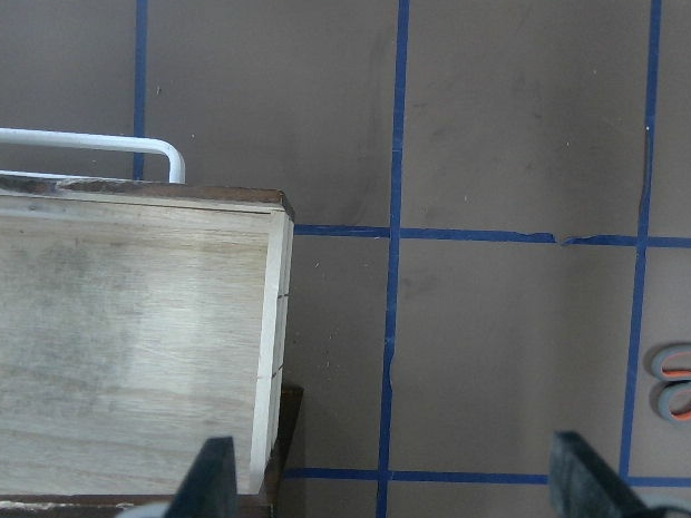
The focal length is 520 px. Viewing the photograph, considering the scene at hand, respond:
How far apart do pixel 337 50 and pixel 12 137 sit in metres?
0.277

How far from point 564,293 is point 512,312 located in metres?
0.053

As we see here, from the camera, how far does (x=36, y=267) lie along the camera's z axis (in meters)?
0.382

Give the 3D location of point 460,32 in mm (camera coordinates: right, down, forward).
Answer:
(107, -210, 480)

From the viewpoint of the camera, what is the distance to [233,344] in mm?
377

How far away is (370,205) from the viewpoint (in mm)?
491

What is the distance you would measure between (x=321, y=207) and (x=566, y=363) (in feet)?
0.923

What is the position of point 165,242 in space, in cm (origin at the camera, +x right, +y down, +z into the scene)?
(-13.3, -1.2, 38.3)

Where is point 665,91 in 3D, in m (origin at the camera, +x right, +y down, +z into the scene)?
(0.302, -0.158, 0.484)

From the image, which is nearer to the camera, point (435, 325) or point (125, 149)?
point (125, 149)

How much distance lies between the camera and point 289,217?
1.196 ft

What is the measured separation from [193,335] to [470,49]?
1.162 feet

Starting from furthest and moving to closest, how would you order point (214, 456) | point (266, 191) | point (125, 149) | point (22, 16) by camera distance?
point (22, 16), point (125, 149), point (266, 191), point (214, 456)

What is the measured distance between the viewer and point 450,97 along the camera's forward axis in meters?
0.484

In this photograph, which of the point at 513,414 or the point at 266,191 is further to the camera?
the point at 513,414

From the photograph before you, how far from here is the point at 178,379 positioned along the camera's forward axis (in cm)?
37.6

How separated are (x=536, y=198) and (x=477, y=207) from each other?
0.057 meters

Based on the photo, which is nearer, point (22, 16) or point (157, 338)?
point (157, 338)

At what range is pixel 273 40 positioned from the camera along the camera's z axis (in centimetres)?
48.0

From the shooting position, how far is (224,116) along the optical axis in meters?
0.485

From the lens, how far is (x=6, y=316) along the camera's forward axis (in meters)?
0.379

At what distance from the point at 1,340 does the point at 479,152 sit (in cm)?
42.4

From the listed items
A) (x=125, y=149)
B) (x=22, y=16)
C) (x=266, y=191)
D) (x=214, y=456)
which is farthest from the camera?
(x=22, y=16)
